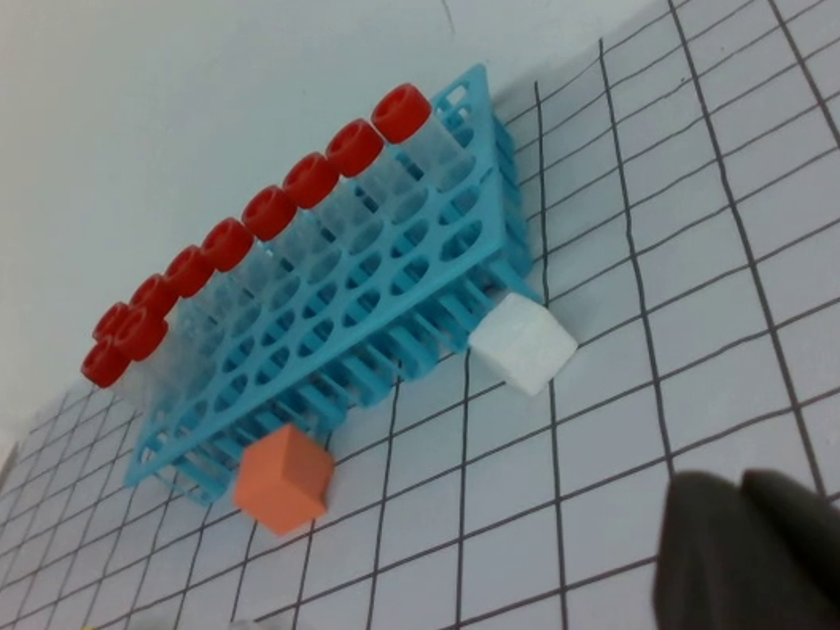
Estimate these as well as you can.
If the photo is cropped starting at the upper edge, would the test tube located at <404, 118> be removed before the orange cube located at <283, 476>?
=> Yes
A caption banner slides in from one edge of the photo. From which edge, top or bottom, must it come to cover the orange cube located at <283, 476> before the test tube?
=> Bottom
